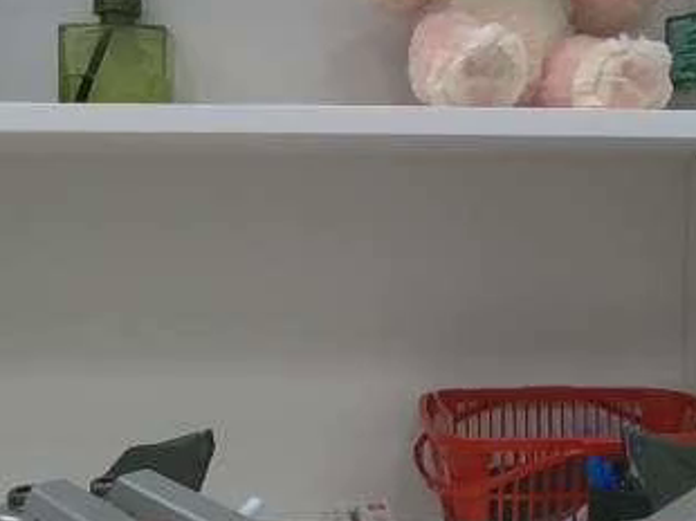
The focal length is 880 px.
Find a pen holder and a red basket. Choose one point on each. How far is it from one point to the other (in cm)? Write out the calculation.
Pen holder: pixel (133, 70), depth ≈ 73.9 cm
Red basket: pixel (504, 454), depth ≈ 63.6 cm
Offset in the image plane ≈ 42.1 cm
Depth offset = 73.9 - 63.6 = 10.3 cm
Total distance = √(offset in the image plane² + depth offset²) = √(42.1² + 10.3²) = 43.3 cm
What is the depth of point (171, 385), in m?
0.793
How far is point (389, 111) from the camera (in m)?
0.557
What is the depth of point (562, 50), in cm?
65.6
